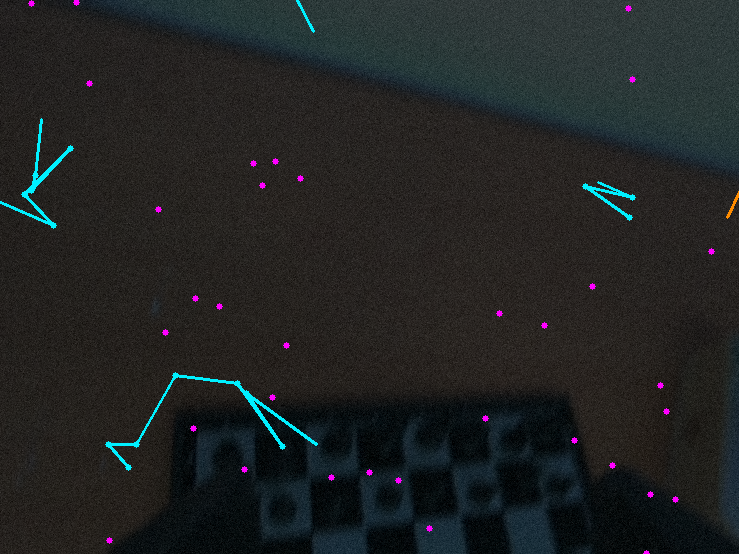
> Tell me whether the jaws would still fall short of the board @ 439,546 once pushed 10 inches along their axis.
Nope.
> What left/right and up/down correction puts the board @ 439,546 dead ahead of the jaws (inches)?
Right 0.3 inches; down 8.2 inches.
